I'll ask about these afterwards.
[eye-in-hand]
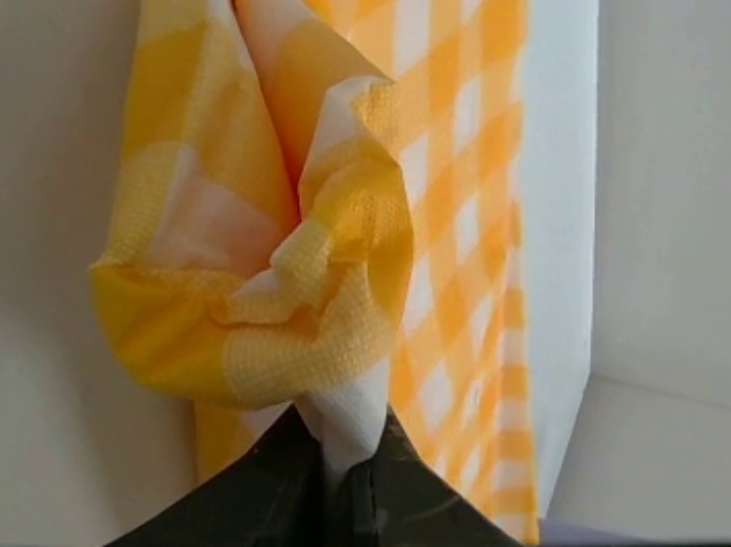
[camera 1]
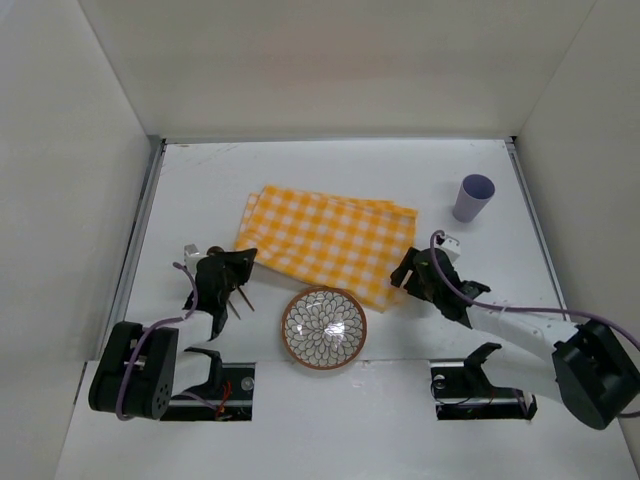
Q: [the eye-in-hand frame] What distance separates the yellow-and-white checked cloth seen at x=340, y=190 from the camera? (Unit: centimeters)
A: 11.6
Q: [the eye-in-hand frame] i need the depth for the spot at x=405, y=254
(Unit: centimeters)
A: 12.0
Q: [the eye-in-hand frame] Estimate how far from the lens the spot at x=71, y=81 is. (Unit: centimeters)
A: 15.2
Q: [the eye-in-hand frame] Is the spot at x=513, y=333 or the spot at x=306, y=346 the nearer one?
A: spot at x=306, y=346
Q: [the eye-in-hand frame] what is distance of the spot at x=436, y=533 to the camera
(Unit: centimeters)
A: 8.2
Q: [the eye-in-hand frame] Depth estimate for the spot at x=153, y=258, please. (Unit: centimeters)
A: 12.8
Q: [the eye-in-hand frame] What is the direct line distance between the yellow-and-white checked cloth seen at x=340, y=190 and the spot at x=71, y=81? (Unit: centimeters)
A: 6.7
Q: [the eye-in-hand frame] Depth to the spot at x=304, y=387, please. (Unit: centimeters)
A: 10.6
